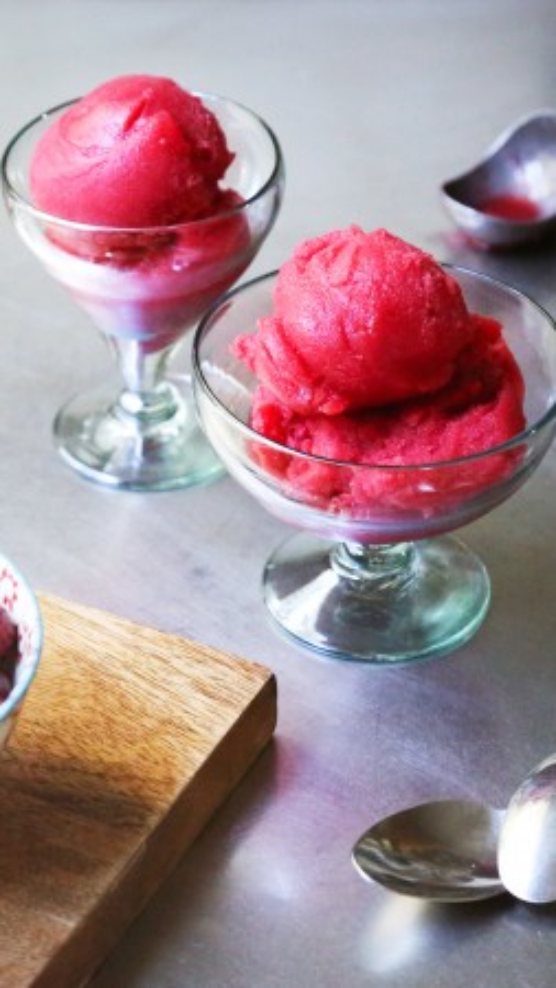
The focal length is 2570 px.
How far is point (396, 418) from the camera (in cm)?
74.0
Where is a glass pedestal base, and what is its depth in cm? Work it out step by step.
Pixel: (376, 598)
Opposite edges: (264, 591), (488, 602)
Apparent size = √((488 - 264)² + (602 - 591)²) = 224 px
Physical size ≈ 6.9 cm
Depth = focal length × physical size / apparent size = 2570 × 6.9 / 224 = 79.2 cm
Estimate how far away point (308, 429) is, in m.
0.742
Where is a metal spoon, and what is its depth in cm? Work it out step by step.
Pixel: (436, 850)
Opposite edges: (352, 855), (495, 850)
Apparent size = √((495 - 352)² + (855 - 850)²) = 143 px
Physical size ≈ 3.8 cm
Depth = focal length × physical size / apparent size = 2570 × 3.8 / 143 = 68.3 cm
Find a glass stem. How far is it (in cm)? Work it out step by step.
Pixel: (374, 565)
Opposite edges: (330, 563), (414, 567)
Apparent size = √((414 - 330)² + (567 - 563)²) = 84 px
Physical size ≈ 2.6 cm
Depth = focal length × physical size / apparent size = 2570 × 2.6 / 84 = 79.5 cm
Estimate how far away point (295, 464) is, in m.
0.724
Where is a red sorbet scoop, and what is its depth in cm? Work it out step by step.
Pixel: (359, 326)
Opposite edges: (242, 358), (460, 295)
Apparent size = √((460 - 242)² + (358 - 295)²) = 227 px
Physical size ≈ 6.4 cm
Depth = focal length × physical size / apparent size = 2570 × 6.4 / 227 = 72.5 cm
